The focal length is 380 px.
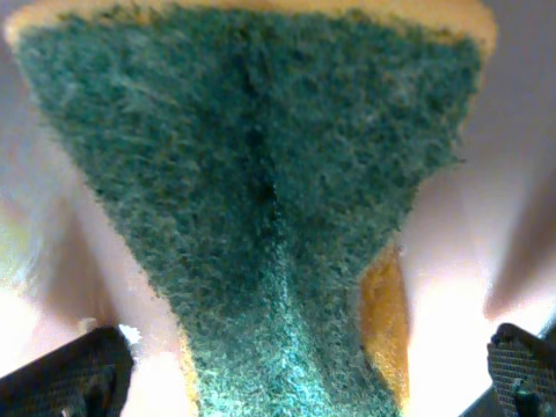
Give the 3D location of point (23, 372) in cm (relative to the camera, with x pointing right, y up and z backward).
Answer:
(-4.5, -2.9, -7.0)

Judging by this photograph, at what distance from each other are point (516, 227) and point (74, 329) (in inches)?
4.15

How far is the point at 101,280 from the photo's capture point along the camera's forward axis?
85 mm

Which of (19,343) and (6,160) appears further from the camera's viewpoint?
(19,343)

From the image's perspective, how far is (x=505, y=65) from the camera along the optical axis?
6.3 cm

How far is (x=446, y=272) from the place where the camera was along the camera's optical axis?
8.8 centimetres

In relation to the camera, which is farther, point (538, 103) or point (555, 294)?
point (555, 294)

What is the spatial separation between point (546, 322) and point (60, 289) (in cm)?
12.4

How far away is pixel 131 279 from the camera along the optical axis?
85mm

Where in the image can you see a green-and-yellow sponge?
(262, 174)

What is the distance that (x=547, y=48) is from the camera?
0.06 metres

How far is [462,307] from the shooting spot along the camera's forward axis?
0.09 meters

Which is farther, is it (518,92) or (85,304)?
(85,304)

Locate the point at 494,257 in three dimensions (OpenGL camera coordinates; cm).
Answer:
(5.2, -1.2, -8.6)

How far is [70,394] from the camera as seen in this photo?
0.255 feet

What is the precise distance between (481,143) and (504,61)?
0.050ft

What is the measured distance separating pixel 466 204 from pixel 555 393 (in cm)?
4.0

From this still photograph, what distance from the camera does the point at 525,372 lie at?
0.08 meters
